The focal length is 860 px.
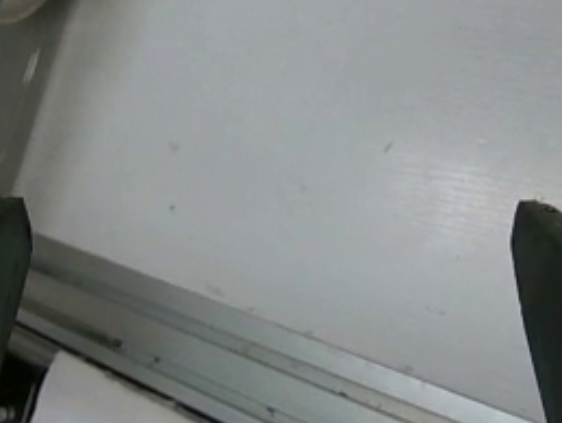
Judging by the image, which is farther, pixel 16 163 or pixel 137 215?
pixel 16 163

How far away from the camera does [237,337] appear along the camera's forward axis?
0.503 m

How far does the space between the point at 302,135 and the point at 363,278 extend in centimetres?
9.4

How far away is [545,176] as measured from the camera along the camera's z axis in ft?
1.301

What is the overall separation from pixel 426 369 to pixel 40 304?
317 mm

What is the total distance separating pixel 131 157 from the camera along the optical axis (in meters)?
0.585

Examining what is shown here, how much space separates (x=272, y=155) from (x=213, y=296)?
9.1 cm

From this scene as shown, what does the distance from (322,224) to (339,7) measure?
0.128 meters

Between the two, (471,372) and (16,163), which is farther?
(16,163)

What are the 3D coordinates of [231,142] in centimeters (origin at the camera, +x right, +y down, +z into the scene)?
(-3.1, -4.4, 52.8)

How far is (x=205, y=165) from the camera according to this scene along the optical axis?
0.538 m

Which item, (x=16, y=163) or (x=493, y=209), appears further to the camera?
(x=16, y=163)

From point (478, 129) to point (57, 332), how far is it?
33.7 cm

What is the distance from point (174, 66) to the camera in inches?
22.56

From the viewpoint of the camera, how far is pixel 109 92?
0.611 m

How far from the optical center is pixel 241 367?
0.498 metres

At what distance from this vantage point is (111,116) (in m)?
0.605

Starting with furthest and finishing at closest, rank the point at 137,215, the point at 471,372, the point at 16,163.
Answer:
the point at 16,163, the point at 137,215, the point at 471,372

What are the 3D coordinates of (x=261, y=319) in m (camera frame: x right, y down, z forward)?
(-0.011, 0.060, 0.491)

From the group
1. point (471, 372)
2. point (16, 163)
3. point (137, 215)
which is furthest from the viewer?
point (16, 163)

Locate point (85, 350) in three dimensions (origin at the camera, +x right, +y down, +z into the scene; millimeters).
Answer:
(-130, 91, 585)

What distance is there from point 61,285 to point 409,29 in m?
0.310

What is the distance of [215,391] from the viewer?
1.669ft
